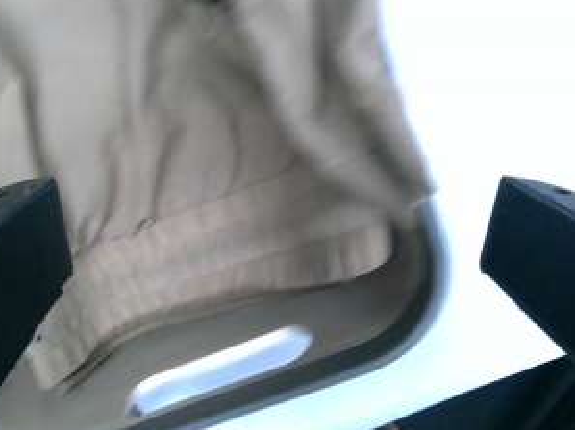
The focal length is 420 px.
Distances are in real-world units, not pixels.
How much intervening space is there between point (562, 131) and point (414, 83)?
8.3 centimetres

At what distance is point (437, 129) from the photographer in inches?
8.65

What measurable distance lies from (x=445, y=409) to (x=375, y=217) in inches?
8.25

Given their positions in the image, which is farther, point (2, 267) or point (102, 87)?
point (102, 87)

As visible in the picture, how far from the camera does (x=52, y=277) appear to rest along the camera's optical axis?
0.076m

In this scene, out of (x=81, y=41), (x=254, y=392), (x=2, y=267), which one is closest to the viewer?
(x=2, y=267)

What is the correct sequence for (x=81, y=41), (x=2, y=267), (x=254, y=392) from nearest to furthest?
(x=2, y=267) < (x=81, y=41) < (x=254, y=392)

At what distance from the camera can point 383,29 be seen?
0.204 meters

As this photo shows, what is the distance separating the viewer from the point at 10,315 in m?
0.064

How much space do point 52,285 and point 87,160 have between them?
143mm

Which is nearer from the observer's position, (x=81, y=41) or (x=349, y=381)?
(x=81, y=41)

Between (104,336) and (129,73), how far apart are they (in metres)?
0.146

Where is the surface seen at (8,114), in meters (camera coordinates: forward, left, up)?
(0.194, 0.136, 0.049)

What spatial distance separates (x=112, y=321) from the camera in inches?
9.03

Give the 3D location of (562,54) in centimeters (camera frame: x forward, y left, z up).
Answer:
(21.4, -13.4, 7.9)

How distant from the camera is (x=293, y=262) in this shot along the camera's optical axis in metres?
0.227

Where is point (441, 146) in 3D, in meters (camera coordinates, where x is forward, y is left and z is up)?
(0.222, -0.079, 0.035)

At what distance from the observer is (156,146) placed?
204 millimetres

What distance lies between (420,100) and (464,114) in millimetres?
24

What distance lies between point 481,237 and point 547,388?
199mm

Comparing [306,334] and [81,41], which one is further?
[306,334]

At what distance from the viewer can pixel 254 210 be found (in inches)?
8.63

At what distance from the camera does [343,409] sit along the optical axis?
0.258 metres
